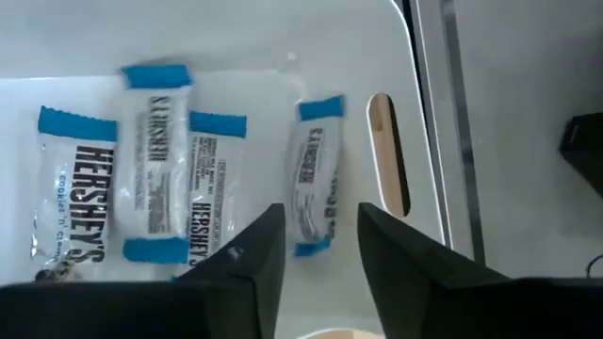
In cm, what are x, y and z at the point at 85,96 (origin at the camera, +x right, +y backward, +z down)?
(-10.2, -14.3, -3.4)

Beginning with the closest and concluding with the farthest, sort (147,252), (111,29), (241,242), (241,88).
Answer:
(241,242) → (111,29) → (147,252) → (241,88)

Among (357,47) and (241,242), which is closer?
(241,242)

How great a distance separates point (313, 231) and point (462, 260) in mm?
104

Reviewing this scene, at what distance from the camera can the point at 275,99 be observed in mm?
179

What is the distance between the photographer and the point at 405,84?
12.6 centimetres

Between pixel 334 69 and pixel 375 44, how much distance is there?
1.11 inches

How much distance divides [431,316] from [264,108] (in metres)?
0.139

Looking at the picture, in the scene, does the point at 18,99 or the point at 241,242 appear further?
the point at 18,99

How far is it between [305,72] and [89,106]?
4.27 inches

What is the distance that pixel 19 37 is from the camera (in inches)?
4.40

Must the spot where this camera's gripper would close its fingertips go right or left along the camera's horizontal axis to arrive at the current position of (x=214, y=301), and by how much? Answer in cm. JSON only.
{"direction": "left", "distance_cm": 2.0}

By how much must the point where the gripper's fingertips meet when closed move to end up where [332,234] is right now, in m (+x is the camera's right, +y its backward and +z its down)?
(0.006, -0.056, 0.017)

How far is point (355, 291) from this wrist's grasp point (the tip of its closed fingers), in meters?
0.050

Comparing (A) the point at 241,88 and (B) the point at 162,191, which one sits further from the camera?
(A) the point at 241,88

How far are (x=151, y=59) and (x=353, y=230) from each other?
5.10 inches

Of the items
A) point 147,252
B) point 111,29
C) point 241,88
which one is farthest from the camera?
point 241,88

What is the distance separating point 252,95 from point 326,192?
2.70 inches

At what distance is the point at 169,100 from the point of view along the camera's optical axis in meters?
0.154

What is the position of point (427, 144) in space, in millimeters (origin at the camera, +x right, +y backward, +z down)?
(52, -126, -10)

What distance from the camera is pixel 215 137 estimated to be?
0.512ft

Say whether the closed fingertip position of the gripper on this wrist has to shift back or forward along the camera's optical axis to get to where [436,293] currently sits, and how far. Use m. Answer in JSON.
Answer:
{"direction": "back", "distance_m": 0.049}

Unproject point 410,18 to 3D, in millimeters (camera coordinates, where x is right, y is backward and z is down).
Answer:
(77, -214, -105)

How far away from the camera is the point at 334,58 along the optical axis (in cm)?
14.6

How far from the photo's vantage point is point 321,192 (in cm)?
16.4

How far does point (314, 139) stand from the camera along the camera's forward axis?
167mm

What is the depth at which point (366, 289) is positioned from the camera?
0.450ft
